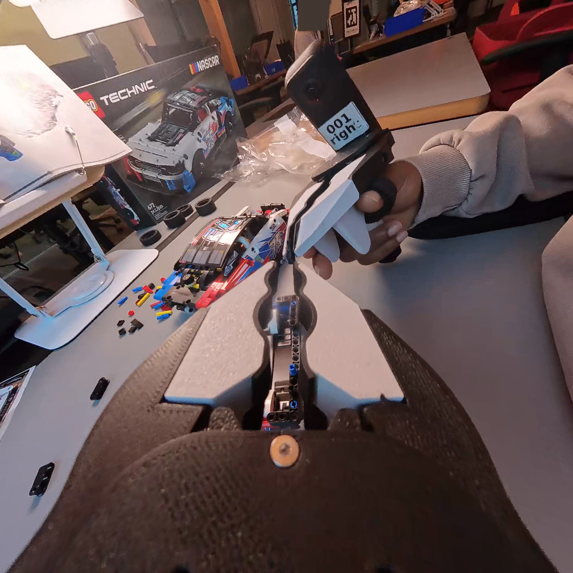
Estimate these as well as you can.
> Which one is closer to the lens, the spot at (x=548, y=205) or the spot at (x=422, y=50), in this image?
The spot at (x=548, y=205).
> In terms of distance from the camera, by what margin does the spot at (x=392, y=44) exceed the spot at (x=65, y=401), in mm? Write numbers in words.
One thousand eight hundred twenty-three millimetres.
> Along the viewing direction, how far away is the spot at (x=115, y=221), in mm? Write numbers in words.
Two thousand eight hundred ninety-one millimetres.
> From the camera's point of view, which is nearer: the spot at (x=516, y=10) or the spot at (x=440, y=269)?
The spot at (x=440, y=269).
